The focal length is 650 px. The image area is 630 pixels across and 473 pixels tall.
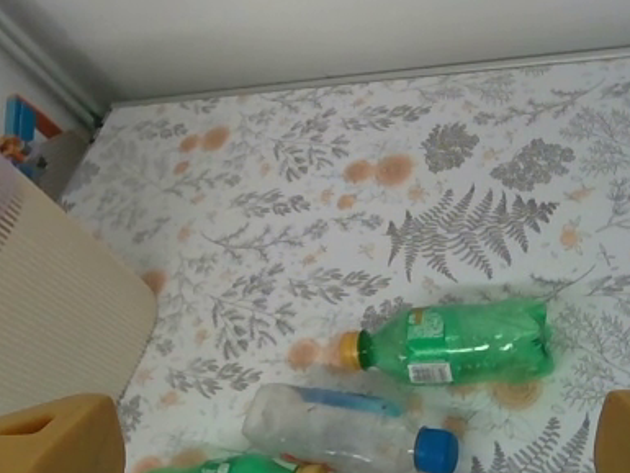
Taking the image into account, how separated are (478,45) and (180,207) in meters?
0.390

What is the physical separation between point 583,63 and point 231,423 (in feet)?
1.559

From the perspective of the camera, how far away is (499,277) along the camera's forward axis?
53.3cm

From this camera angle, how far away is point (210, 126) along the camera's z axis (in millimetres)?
826

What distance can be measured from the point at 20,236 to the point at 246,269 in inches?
8.48

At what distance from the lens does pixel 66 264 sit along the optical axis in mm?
584

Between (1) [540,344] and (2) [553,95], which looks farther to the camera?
(2) [553,95]

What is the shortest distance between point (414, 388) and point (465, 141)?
25.0cm

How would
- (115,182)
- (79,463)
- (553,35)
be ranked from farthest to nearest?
(115,182)
(553,35)
(79,463)

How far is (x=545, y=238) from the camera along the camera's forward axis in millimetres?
533

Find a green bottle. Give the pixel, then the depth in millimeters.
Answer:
[460,341], 457 millimeters

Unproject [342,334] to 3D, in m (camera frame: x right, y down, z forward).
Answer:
(0.025, 0.086, 0.574)

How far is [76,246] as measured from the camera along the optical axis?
0.599 meters

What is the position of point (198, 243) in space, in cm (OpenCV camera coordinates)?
(-12.7, 0.6, 71.9)

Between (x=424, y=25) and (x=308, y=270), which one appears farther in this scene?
(x=424, y=25)

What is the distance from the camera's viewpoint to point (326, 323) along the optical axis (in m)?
0.589

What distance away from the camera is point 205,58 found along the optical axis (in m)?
0.871

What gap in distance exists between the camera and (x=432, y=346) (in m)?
0.463
